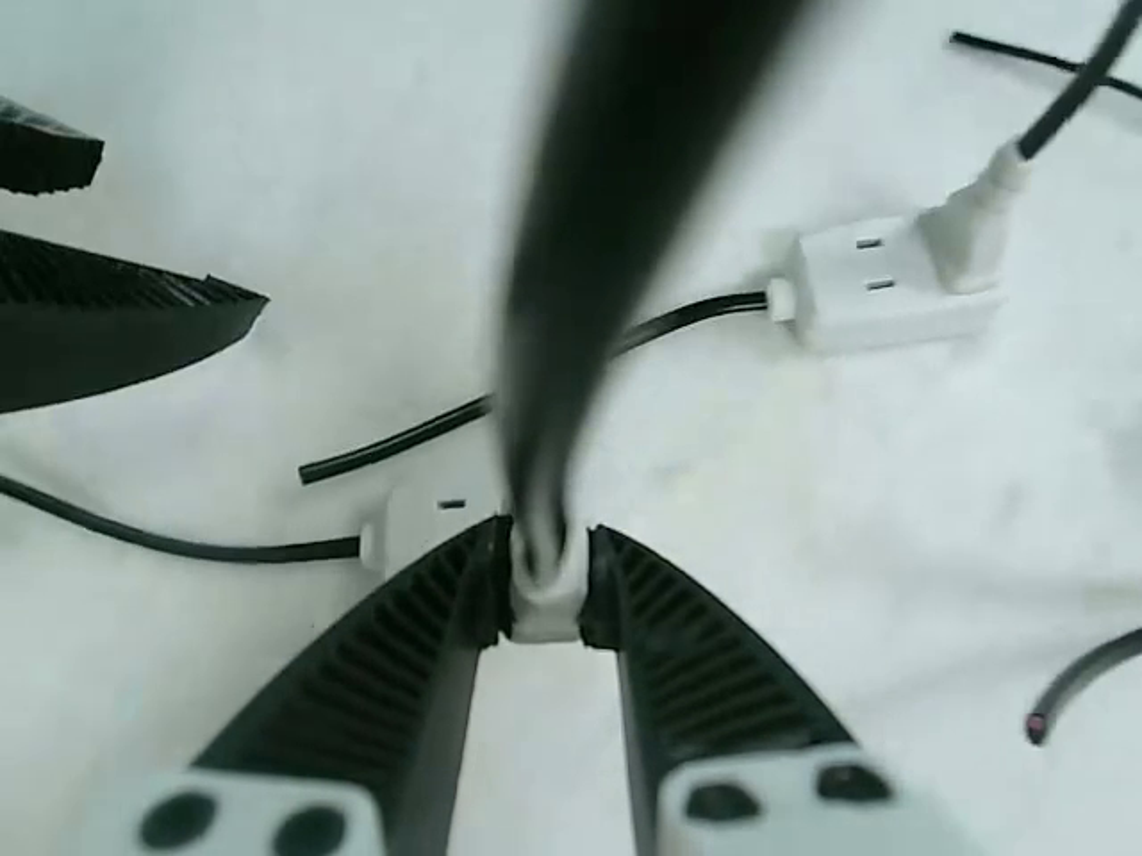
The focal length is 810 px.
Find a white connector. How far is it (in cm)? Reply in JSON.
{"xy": [914, 277], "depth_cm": 21.5}
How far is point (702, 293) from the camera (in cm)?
23.0
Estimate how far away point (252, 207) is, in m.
0.263
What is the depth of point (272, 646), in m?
0.212
